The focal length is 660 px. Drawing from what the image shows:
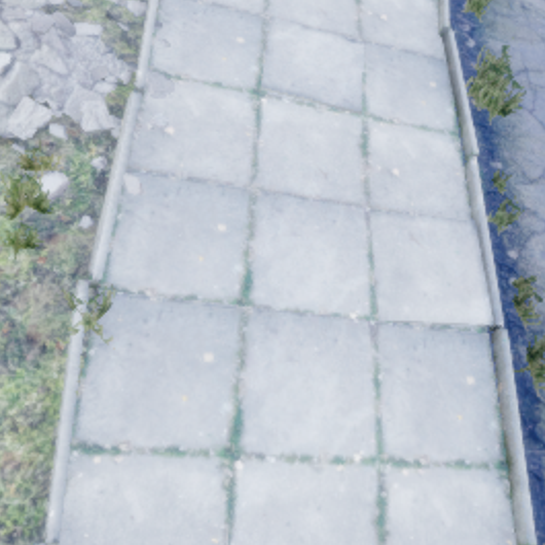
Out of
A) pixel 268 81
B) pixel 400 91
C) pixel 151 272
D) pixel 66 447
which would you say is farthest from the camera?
pixel 400 91

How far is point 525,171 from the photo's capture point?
244 inches

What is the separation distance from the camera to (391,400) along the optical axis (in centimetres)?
491

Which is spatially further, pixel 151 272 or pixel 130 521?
pixel 151 272

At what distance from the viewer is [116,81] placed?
543 cm

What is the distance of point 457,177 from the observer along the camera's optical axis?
5941 millimetres

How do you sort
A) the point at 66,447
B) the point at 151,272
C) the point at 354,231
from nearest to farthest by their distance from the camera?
the point at 66,447 < the point at 151,272 < the point at 354,231

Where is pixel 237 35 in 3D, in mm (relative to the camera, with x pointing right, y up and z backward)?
(-326, 2238, -5981)

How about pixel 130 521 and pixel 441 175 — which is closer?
pixel 130 521

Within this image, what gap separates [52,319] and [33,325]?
0.11 metres

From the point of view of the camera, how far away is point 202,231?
509 centimetres

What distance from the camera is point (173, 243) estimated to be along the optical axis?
16.4ft

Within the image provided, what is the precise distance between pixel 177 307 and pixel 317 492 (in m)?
1.53

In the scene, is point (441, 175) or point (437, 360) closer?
point (437, 360)

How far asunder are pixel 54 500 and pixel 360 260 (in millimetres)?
2629

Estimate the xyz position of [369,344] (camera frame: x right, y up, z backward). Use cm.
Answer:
(74, -51, -505)

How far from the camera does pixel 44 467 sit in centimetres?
425

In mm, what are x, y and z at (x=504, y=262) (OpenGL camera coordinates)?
(2057, 106, -5674)

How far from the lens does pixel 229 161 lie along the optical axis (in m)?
5.40

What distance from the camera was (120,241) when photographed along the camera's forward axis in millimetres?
4901

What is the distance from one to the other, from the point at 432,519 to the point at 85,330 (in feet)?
8.57

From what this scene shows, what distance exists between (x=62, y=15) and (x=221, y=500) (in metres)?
3.98

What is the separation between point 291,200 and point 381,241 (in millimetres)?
822
